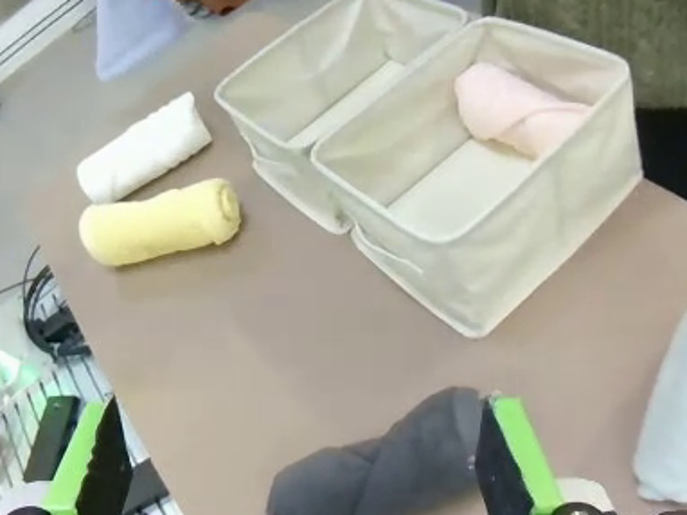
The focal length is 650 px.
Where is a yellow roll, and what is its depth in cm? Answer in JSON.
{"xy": [182, 220], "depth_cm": 81.1}
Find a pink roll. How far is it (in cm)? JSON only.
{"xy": [506, 108], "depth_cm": 68.4}
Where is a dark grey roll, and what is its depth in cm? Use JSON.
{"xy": [342, 492], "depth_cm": 49.2}
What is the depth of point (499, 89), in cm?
69.8
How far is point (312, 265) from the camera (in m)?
0.762
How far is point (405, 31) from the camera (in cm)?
85.8
